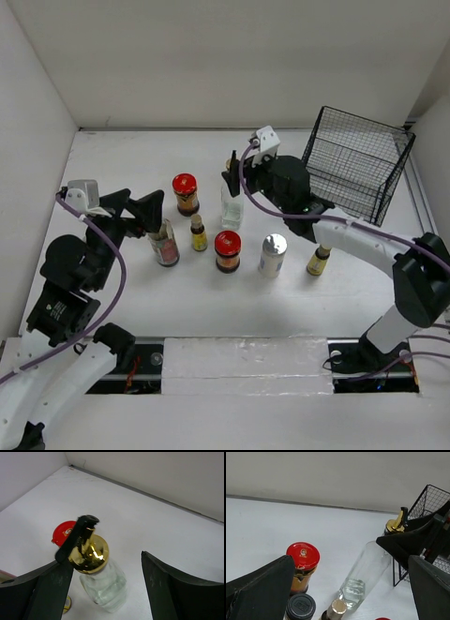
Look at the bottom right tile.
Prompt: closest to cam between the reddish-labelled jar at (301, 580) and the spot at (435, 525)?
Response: The spot at (435, 525)

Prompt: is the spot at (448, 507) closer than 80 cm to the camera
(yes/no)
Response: Yes

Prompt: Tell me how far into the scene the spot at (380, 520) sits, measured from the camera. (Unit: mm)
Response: 843 mm

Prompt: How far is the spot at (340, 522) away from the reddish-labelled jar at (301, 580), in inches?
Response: 13.5 in

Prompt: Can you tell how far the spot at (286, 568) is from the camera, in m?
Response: 0.132 m

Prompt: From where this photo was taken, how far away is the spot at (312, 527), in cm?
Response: 69.2 cm

